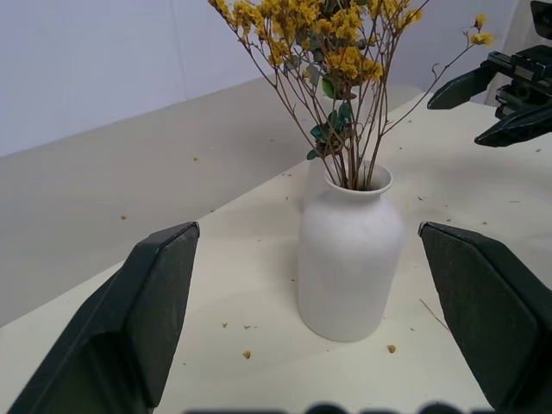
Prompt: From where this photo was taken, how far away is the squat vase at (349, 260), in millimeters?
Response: 230 millimeters.

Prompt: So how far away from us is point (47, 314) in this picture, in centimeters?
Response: 30.8 centimeters.

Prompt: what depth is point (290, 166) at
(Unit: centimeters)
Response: 52.2 centimeters.

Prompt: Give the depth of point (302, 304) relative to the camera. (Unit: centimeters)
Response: 28.6 centimeters.

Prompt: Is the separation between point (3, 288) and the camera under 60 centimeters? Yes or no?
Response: Yes.

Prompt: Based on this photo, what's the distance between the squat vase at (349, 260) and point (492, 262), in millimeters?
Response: 160 millimeters.

